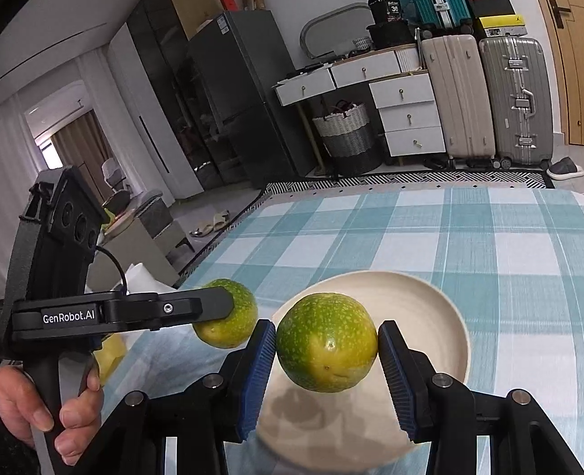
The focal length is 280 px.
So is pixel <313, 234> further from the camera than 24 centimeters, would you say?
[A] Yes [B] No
A
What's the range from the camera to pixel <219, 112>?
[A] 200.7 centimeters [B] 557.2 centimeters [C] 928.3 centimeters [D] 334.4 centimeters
A
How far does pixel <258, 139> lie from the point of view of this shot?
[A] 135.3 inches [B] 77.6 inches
B
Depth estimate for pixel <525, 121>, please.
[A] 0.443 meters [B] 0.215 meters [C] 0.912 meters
C
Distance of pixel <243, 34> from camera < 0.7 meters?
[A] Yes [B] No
B
